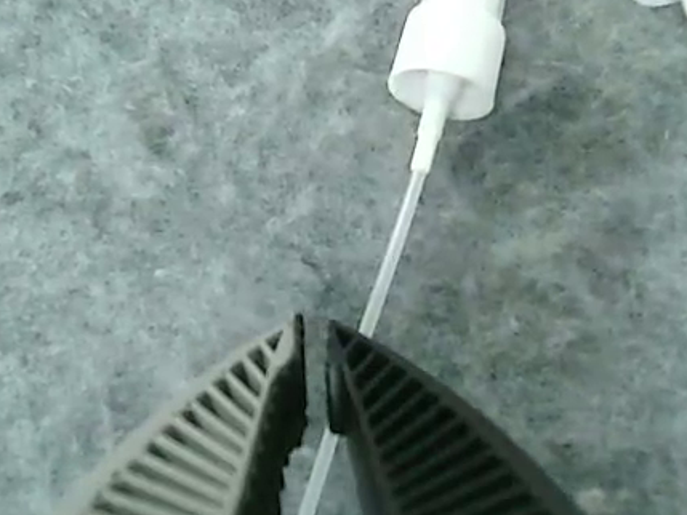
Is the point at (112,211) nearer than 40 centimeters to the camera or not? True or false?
True.
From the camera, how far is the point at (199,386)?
Approx. 11.2 centimeters.
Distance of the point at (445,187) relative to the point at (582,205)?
Approx. 2.9 centimeters.
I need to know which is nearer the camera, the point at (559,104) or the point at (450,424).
The point at (450,424).
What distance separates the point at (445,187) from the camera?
Approx. 14.9 centimeters.
